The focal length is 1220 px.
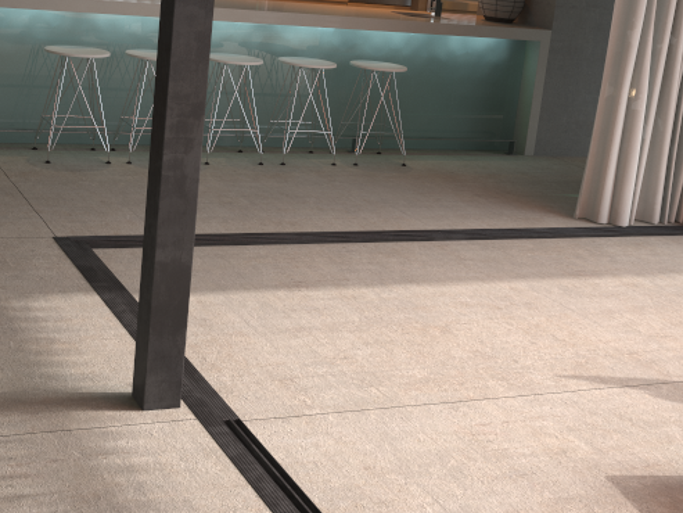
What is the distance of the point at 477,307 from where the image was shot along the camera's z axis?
207 inches

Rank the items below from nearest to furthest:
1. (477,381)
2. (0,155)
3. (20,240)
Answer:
(477,381)
(20,240)
(0,155)

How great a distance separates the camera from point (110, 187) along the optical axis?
6.50m

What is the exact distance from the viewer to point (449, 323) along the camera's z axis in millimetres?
5000

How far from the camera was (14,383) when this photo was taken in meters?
3.90

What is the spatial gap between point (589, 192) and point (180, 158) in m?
3.84

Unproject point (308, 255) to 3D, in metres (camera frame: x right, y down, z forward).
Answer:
(-0.16, 0.00, 5.73)

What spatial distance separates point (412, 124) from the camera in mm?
8452

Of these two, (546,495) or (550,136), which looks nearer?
(546,495)

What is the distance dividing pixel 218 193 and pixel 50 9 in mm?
1523

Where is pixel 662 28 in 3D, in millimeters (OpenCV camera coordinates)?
(1772, -1257, 6712)

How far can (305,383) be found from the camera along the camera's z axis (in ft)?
13.8

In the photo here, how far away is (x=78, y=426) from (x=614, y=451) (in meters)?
1.68

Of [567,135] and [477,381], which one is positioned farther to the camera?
[567,135]

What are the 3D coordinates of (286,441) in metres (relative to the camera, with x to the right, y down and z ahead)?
(-0.17, 0.56, 3.75)

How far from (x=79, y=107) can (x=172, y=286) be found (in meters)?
3.97

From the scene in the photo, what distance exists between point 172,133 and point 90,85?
4.02 metres

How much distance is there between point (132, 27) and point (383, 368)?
3.75 m

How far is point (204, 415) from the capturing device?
382cm

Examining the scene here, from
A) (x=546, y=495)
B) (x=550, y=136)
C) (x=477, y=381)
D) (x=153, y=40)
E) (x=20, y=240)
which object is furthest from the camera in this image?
(x=550, y=136)

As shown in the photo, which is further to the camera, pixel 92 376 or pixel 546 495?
pixel 92 376

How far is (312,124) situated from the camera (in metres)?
7.90

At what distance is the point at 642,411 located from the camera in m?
4.31
